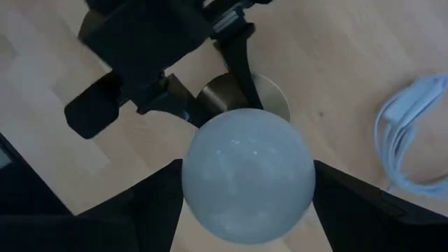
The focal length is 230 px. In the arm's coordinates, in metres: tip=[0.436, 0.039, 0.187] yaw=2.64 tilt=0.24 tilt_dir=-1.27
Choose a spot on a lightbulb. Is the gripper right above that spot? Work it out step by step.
Lightbulb: pixel (246, 174)
Where the gripper would land: (247, 166)
Gap right in the picture ≈ 0.001 m
Gap up in the picture ≈ 0.003 m
Picture right, in the arm's axes = (cos(yaw), sin(yaw)) = (cos(2.64), sin(2.64)) = (-0.877, 0.481)
Picture up, in the arm's axes = (-sin(yaw), cos(yaw)) = (-0.481, -0.877)
Move = gap right · picture right + gap up · picture up = 0.001 · (-0.877, 0.481) + 0.003 · (-0.481, -0.877) = (-0.002, -0.002) m
New position = tip + move = (0.436, 0.039) + (-0.002, -0.002) = (0.434, 0.037) m
Distance to move = √((-0.002)² + (-0.002)²) = 0.003 m
Lined up (within 0.02 m)? 0.003 < 0.02, so yes
